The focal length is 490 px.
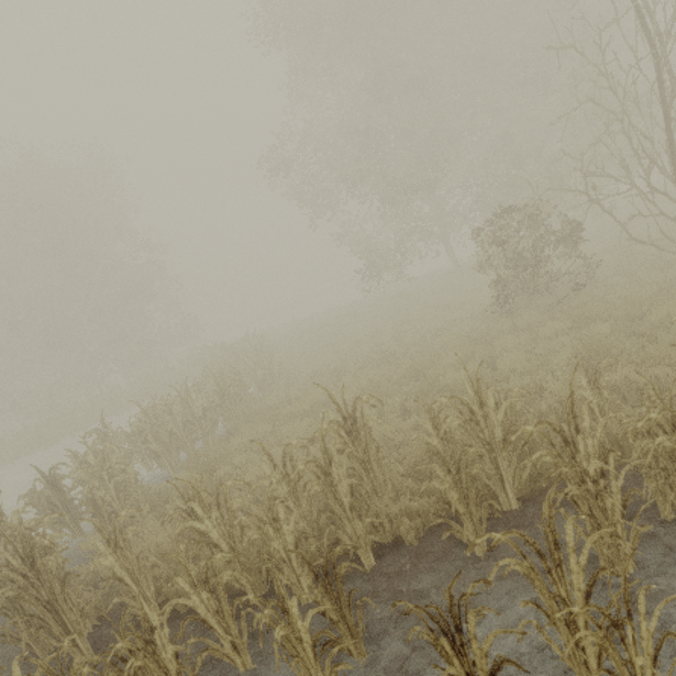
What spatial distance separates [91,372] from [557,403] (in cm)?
3194

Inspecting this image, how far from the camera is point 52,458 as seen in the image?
916 inches

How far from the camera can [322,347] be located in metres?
19.3

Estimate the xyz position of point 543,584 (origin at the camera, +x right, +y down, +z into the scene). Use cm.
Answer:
(136, 164, 309)

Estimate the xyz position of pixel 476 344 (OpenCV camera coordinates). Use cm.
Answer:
(317, 19, 1106)

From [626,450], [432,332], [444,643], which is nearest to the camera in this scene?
[444,643]

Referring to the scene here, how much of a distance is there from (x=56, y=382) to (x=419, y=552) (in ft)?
107

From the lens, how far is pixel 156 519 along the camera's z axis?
29.7ft

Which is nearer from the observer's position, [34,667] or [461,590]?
[461,590]

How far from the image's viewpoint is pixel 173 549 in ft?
22.3

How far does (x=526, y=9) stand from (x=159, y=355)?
3172 centimetres

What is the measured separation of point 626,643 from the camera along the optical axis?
2637 mm

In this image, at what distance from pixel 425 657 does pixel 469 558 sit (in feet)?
4.07

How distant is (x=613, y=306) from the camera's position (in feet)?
34.2

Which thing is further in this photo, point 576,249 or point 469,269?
point 469,269

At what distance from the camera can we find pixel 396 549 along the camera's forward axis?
561cm

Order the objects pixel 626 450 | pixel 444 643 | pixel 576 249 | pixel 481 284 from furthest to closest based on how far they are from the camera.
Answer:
pixel 481 284, pixel 576 249, pixel 626 450, pixel 444 643

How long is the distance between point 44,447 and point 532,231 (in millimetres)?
26803

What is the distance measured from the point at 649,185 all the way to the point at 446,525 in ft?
26.1

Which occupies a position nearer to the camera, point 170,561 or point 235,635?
point 235,635

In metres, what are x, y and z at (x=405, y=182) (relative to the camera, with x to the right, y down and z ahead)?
(2.93, -6.63, 21.55)

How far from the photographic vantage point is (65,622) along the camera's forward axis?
5662 mm
